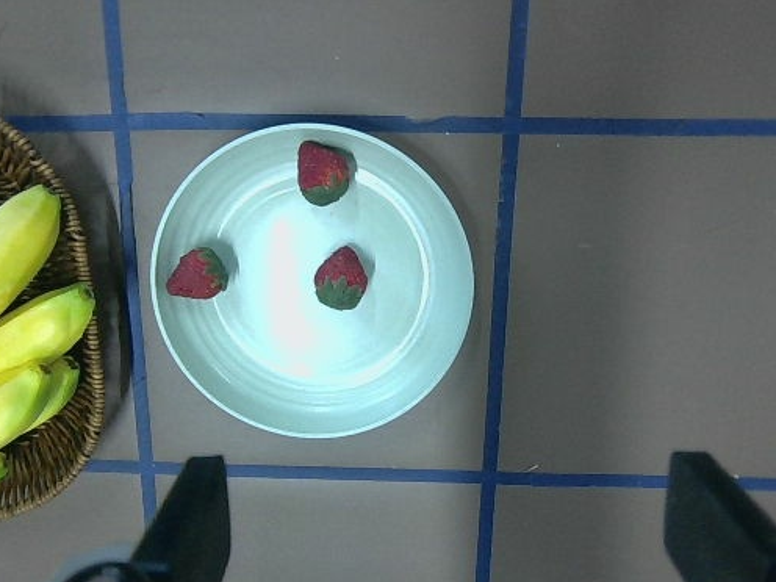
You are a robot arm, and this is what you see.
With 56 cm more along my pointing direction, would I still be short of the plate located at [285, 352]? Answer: No.
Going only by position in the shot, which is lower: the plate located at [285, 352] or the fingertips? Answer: In the shot, the fingertips appear lower than the plate located at [285, 352].
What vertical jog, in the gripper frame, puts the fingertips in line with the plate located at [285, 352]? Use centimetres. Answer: It's 6 cm down.
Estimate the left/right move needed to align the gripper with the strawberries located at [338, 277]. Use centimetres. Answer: Looks like 5 cm left.
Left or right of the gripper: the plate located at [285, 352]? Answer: Left for the plate located at [285, 352].
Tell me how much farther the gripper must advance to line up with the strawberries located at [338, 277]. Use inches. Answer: Estimated 11 in.
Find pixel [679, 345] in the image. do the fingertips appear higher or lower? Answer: In the image, the fingertips appear lower than pixel [679, 345].
